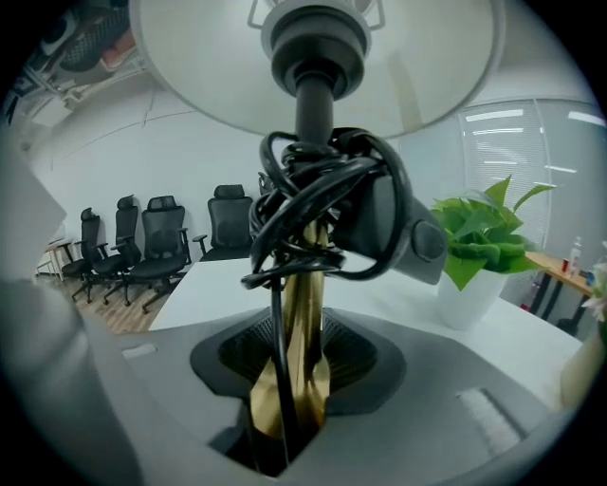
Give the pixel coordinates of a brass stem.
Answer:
(302, 313)

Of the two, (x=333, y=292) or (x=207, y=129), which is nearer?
(x=333, y=292)

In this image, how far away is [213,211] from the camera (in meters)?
1.354

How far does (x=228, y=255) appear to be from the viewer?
3.962 ft

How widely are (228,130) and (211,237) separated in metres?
1.252

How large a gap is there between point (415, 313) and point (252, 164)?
1.822 m

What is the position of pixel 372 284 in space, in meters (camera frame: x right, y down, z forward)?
(0.129, 0.083, 0.247)

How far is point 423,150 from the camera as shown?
4.887 feet

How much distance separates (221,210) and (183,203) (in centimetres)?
50.6

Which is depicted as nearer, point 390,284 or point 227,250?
point 390,284

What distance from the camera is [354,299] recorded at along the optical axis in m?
0.208

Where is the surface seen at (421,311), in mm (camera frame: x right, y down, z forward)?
(173, 105, 161)

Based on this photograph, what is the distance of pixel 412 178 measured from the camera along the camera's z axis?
5.812 ft

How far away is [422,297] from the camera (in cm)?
19.2

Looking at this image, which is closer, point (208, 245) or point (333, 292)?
point (333, 292)

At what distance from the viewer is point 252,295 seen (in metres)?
0.212

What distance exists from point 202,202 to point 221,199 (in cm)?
27.5

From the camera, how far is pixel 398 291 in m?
0.216
